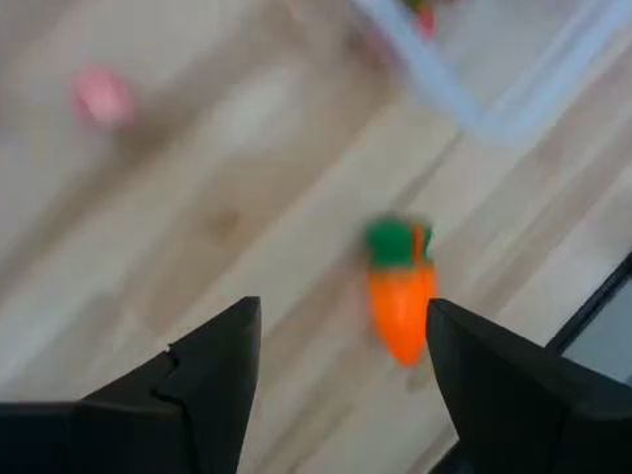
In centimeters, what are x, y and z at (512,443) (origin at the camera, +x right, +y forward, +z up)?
(3.3, 7.0, -3.4)

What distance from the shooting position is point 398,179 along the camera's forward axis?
263 millimetres

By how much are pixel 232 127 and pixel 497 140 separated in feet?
0.568

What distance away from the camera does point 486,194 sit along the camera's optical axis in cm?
29.0

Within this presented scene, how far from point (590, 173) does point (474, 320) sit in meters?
0.293

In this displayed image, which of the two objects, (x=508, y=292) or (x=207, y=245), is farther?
(x=508, y=292)

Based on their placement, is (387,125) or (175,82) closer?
(175,82)

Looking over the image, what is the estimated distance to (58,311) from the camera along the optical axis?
0.696ft

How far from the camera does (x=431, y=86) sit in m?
0.254

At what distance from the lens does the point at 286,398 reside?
0.277 meters

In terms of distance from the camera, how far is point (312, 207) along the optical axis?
0.810 ft

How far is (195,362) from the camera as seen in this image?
0.226ft

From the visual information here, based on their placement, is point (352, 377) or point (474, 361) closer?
point (474, 361)

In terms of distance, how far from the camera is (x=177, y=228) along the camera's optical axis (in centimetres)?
22.3

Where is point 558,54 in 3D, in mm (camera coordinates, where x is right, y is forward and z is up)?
(158, 281, 119)

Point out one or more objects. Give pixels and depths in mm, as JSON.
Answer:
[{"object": "carrot", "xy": [399, 296], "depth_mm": 249}]

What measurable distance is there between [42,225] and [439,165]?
8.79 inches

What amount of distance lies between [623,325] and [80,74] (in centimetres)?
43.7
